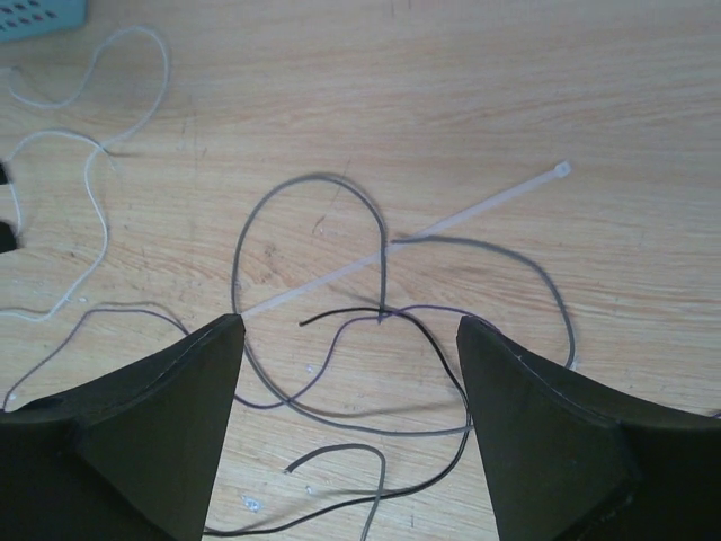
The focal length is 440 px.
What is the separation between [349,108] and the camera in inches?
12.74

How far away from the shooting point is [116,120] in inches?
14.99

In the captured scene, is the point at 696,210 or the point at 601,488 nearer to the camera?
the point at 601,488

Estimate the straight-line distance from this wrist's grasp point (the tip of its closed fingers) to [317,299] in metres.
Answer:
0.171

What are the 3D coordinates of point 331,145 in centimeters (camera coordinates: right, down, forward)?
(-2.3, -9.3, 32.5)

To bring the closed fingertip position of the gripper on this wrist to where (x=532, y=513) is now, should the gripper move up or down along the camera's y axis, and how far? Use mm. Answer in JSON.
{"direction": "down", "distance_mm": 31}

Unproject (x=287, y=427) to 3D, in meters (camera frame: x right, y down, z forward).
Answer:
(-0.054, 0.110, 0.315)

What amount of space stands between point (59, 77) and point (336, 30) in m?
0.269

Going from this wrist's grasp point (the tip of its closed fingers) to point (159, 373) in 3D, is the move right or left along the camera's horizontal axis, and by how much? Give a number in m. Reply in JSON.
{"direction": "left", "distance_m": 0.037}

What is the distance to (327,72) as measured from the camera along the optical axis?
0.331 m

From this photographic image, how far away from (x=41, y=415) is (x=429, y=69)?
31.0cm

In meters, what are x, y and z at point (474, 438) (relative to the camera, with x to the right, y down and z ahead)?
(0.071, 0.105, 0.280)

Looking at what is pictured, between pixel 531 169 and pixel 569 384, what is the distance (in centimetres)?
22.6

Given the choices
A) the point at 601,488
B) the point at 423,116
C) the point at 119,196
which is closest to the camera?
the point at 601,488

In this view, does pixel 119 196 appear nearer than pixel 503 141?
No

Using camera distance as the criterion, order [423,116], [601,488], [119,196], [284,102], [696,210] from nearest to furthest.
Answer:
[601,488] → [696,210] → [423,116] → [284,102] → [119,196]

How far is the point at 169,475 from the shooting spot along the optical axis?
9.2 centimetres

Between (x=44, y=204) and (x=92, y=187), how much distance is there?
0.055 metres

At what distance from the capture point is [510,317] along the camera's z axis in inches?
11.07

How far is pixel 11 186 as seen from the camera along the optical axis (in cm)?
40.6

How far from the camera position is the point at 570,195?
0.911ft

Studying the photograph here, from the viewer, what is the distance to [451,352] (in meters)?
0.289

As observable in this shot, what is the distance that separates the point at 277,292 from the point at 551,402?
264 millimetres

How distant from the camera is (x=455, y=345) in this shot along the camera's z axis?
11.36 inches

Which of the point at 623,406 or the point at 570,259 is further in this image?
the point at 570,259

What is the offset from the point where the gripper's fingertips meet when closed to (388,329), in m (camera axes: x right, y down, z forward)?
(0.023, 0.020, 0.153)

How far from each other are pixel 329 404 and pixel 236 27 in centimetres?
30.5
